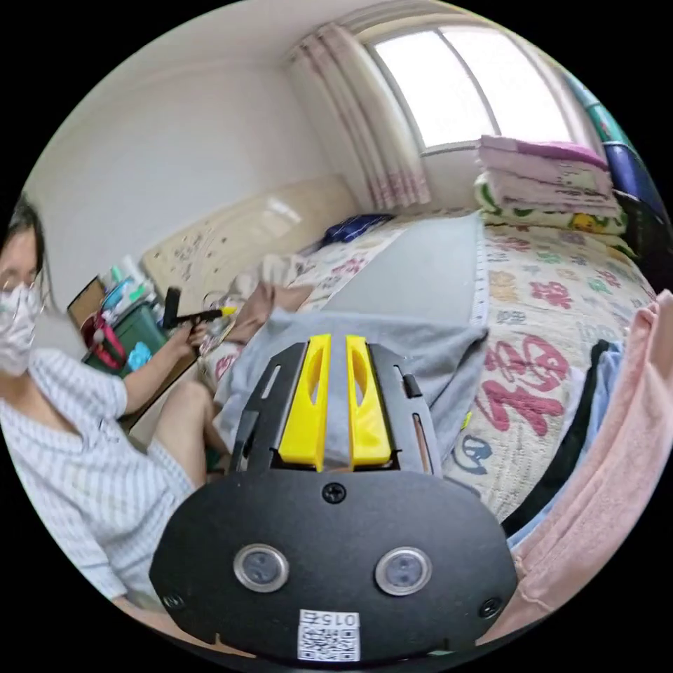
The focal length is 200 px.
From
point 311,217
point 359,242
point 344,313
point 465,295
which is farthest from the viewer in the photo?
point 311,217

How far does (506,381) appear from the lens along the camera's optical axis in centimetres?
30.0

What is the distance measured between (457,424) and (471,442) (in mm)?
48

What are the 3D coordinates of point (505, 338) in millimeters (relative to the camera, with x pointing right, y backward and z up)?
(397, -362, 6)

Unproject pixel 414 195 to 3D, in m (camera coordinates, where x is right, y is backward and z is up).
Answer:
(0.749, -1.500, 1.373)

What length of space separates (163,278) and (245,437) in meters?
1.622

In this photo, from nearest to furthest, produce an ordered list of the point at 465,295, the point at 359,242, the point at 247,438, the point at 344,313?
the point at 247,438 → the point at 465,295 → the point at 344,313 → the point at 359,242

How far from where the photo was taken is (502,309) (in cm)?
42.5

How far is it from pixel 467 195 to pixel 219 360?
224.8 cm

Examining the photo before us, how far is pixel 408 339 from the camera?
17.62 inches

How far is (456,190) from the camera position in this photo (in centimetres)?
130.7

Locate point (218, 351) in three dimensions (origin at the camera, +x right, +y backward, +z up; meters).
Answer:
(-0.527, -0.795, -0.049)

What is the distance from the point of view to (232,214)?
4.284 feet

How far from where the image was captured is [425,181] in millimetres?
1378

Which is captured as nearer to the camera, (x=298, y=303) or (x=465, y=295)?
(x=465, y=295)

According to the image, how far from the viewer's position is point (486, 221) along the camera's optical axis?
893 millimetres

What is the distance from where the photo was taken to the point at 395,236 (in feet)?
4.091

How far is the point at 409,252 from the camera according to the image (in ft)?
2.922

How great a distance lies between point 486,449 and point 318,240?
2022mm

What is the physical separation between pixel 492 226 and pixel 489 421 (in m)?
1.263

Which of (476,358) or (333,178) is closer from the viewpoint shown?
(476,358)

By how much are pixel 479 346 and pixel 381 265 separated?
0.634 meters

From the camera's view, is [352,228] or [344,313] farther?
[352,228]
